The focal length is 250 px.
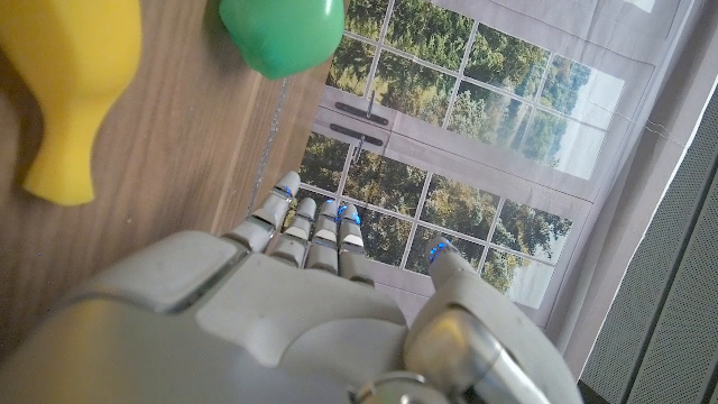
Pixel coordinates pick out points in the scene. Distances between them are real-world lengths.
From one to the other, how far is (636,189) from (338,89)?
765mm

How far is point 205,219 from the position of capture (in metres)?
0.215

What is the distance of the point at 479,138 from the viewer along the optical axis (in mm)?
604

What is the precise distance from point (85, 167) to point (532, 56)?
2.535ft

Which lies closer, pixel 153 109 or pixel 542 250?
pixel 153 109

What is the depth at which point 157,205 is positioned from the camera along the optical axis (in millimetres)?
152

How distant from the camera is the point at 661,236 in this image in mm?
1097

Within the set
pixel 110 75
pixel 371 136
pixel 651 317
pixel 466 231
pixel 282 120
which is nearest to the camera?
pixel 110 75

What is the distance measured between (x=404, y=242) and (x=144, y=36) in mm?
564

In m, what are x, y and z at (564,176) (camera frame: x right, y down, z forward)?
(0.504, -0.079, 0.628)

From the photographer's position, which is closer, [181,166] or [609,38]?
[181,166]

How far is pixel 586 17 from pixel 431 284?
0.686 metres

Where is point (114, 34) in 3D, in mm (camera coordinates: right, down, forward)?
(-73, -48, 74)

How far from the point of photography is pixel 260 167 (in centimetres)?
31.2

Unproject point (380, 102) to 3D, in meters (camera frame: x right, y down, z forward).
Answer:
(0.040, -0.230, 0.577)

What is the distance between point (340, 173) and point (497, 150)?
38.4 centimetres

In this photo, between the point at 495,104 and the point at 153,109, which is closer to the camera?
the point at 153,109

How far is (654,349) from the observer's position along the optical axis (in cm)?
102.3

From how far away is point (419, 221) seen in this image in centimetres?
61.7

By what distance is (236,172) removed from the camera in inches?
9.61

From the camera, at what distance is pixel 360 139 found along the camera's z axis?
581 mm

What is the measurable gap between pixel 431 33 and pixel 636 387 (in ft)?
4.953

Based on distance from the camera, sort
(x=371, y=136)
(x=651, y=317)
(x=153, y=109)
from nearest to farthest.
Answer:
(x=153, y=109) → (x=371, y=136) → (x=651, y=317)
